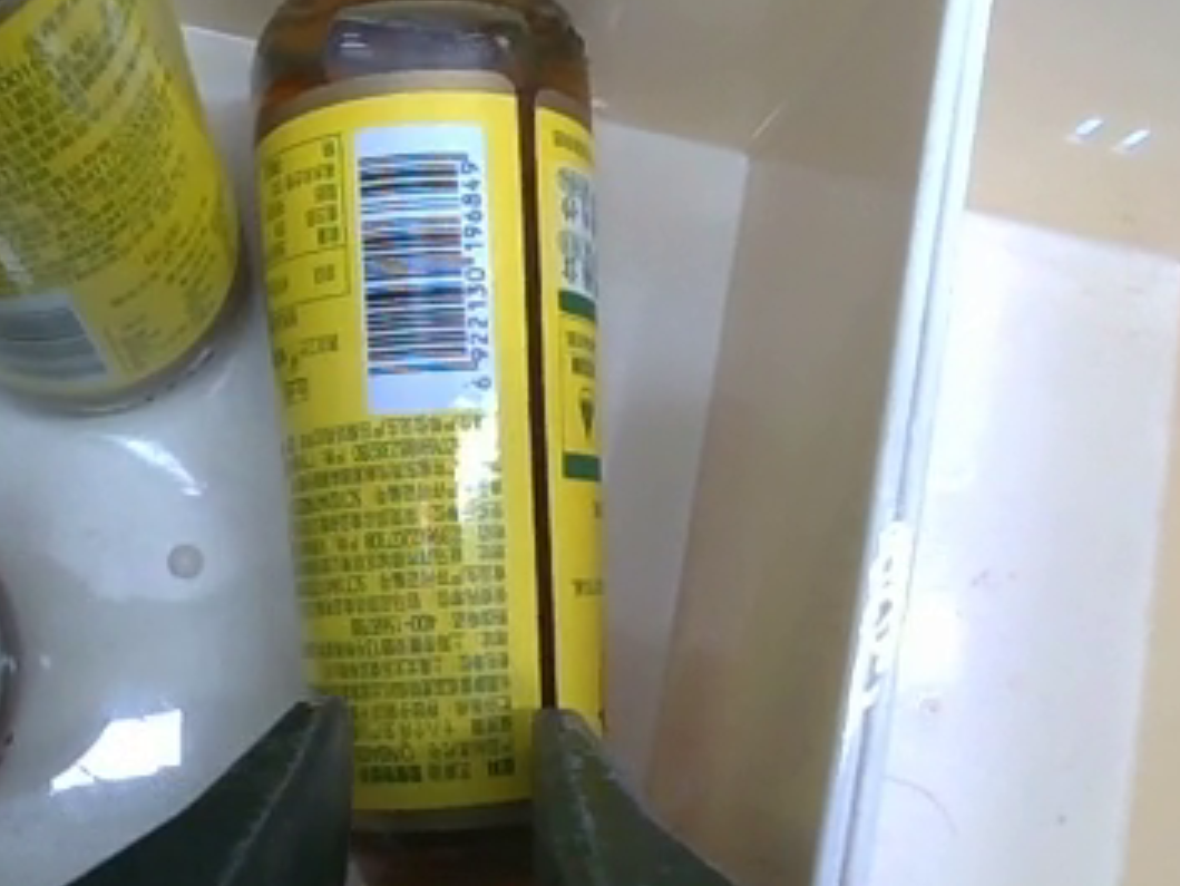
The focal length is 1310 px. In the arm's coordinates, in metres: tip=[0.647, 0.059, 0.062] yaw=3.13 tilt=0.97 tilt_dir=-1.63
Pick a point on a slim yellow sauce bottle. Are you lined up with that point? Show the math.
Slim yellow sauce bottle: at (426, 91)
Going straight down, the gripper lands at: (437, 734)
Error right in the image ≈ -0.002 m
Error up in the image ≈ 0.070 m
Image right, in the arm's axes = (cos(yaw), sin(yaw)) = (cos(3.13), sin(3.13)) = (-1.000, 0.012)
Image up, in the arm's axes = (-sin(yaw), cos(yaw)) = (-0.012, -1.000)
Move = error right × image right + error up × image up = -0.002 × (-1.000, 0.012) + 0.070 × (-0.012, -1.000) = (0.001, -0.070) m
Goal = tip + move = (0.647, 0.059) + (0.001, -0.070) = (0.648, -0.011) m
Distance to move = √(0.001² + (-0.070)²) = 0.070 m
Lined up (within 0.02 m)? 0.070 ≥ 0.02, so no
